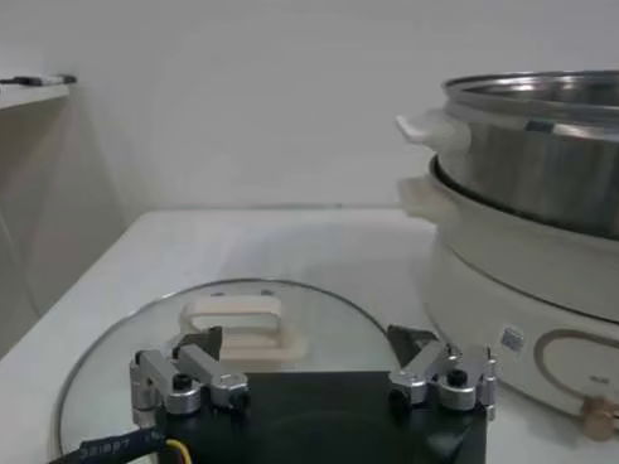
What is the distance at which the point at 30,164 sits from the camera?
2.239 feet

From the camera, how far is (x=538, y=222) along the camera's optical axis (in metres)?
0.274

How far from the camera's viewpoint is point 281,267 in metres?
0.523

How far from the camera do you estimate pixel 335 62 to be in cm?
61.4

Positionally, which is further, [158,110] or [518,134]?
[158,110]

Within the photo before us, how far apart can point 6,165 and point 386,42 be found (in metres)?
0.659

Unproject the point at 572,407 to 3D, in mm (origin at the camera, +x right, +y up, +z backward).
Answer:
(188, -126, -304)

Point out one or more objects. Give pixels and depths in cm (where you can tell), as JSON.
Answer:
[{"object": "steamer", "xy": [565, 189], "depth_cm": 25.9}, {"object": "round glass lid", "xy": [243, 330]}]

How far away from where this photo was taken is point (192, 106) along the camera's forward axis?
64.3cm

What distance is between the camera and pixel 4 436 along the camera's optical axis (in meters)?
0.292

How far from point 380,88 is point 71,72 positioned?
479 mm

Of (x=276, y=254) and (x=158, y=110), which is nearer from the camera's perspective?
(x=276, y=254)

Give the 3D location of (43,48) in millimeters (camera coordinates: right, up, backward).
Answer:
(-410, 282, -611)

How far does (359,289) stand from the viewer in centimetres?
47.7

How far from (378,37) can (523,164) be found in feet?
1.317

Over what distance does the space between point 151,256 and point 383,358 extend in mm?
341

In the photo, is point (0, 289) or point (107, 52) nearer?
point (107, 52)

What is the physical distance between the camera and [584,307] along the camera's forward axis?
0.912 feet
